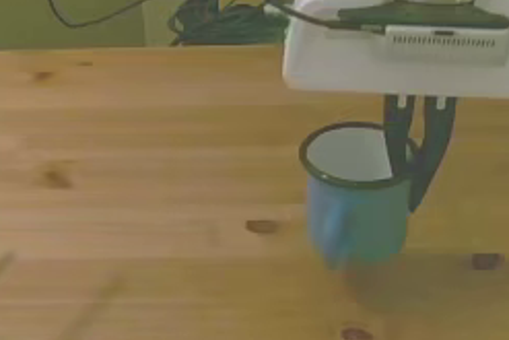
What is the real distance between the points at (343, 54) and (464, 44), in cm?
8.2
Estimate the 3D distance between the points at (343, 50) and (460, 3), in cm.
8.4
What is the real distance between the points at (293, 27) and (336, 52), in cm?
3.6
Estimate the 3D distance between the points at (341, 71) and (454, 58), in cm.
7.7
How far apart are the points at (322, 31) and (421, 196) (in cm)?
15.1
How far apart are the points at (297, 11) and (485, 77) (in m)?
0.138
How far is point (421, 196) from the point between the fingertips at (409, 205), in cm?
1.9
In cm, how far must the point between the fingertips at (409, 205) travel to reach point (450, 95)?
9.7
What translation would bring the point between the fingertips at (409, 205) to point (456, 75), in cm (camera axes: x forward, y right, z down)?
-6.1, 1.9, -9.7
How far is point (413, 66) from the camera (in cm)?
56.0
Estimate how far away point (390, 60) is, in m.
0.560
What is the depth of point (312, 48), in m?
0.562
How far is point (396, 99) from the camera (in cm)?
57.8
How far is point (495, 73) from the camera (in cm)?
55.6
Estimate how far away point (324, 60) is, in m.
0.565
